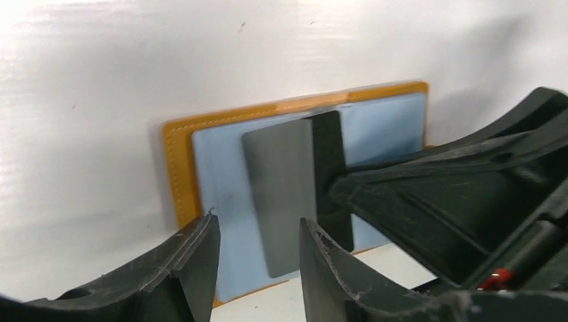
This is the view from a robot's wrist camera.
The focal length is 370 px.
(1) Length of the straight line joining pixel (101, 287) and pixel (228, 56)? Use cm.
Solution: As the crow flies, pixel (101, 287) to pixel (228, 56) is 12.2 centimetres.
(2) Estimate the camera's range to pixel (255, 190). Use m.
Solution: From the viewpoint of this photo, pixel (255, 190) is 0.191 metres away.
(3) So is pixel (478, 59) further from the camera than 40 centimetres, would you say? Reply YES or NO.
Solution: NO.
